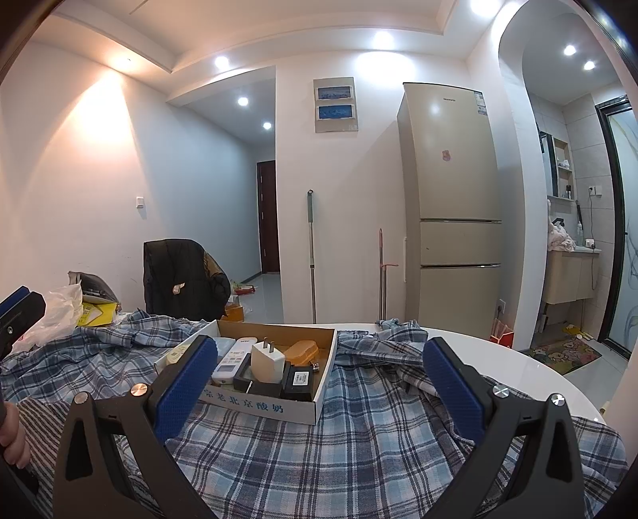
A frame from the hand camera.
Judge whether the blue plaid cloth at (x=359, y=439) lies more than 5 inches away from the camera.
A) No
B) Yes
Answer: B)
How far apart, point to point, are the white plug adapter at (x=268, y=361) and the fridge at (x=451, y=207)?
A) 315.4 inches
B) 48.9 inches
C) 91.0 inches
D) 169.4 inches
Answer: B)
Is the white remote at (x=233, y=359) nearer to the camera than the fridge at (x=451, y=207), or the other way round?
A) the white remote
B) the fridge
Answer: A)
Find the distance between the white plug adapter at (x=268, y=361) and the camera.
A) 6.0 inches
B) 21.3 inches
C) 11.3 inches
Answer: C)
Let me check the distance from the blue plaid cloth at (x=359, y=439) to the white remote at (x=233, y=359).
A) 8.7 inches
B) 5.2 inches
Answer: A)
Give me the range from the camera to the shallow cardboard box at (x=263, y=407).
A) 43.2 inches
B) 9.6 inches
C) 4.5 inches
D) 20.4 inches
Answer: B)
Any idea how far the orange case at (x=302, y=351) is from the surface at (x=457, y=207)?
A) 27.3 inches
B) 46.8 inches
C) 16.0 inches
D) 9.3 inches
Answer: B)
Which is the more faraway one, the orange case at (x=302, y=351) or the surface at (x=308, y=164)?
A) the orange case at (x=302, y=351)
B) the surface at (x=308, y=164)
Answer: B)
